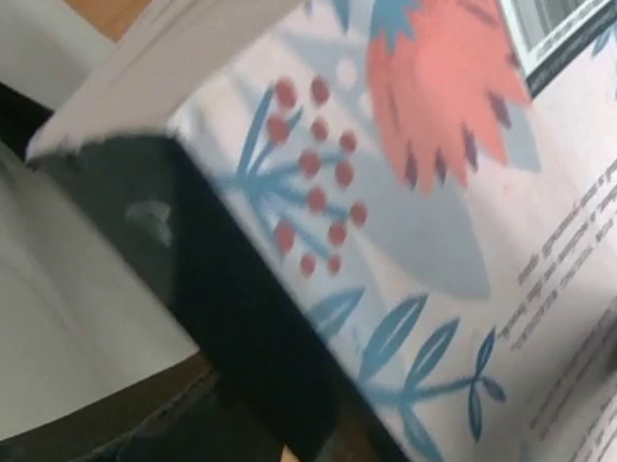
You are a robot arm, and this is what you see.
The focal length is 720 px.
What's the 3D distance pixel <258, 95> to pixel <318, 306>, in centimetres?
2.5 cm.
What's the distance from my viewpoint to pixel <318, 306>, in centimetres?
8.5 cm.
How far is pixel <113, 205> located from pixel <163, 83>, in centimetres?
1.4 cm.
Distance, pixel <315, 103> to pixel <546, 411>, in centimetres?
6.9 cm.
